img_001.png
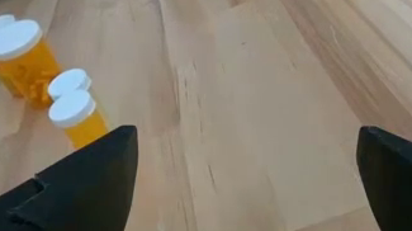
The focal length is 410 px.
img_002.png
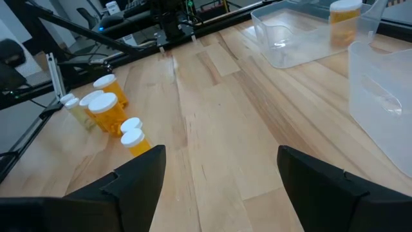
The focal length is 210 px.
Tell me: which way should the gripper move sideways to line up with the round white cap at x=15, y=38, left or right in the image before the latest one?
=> left
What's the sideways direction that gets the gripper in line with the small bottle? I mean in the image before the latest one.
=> left
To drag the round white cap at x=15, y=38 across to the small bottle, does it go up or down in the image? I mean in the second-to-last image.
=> down
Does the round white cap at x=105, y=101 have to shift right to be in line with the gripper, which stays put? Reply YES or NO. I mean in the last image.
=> YES
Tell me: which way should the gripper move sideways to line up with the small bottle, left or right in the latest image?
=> left
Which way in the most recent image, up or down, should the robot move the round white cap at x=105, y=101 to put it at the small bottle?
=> down
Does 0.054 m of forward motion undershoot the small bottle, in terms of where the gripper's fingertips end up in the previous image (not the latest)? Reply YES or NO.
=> YES
